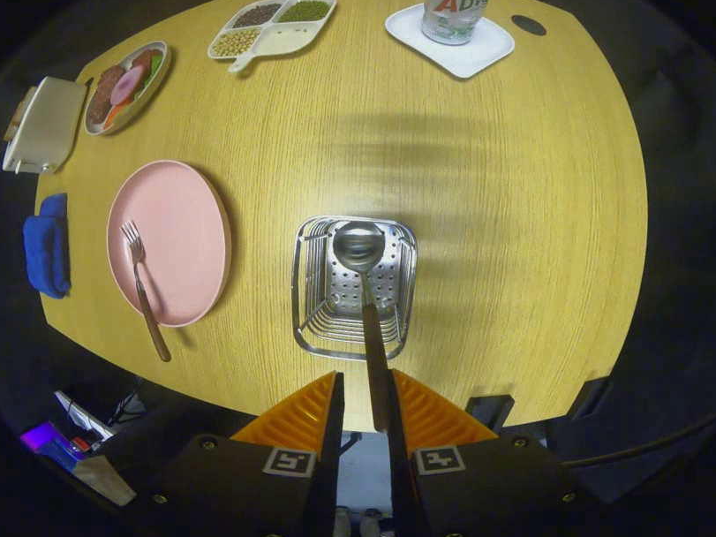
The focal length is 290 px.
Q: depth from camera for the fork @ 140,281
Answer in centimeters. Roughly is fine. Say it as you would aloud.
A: twenty-nine centimetres
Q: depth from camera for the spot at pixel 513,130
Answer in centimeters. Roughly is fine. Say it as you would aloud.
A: twenty-three centimetres
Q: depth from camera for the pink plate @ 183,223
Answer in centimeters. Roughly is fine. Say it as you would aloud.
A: twenty-nine centimetres
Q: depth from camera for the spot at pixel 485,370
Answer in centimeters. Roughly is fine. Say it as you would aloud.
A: twenty-seven centimetres
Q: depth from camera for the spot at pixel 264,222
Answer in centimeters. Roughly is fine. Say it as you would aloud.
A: twenty-nine centimetres
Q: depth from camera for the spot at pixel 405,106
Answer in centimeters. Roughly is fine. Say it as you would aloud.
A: twenty-five centimetres
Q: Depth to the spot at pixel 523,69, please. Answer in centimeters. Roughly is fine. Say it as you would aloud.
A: twenty-one centimetres
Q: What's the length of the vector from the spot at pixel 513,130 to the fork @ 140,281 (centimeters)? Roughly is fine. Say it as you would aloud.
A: forty-seven centimetres
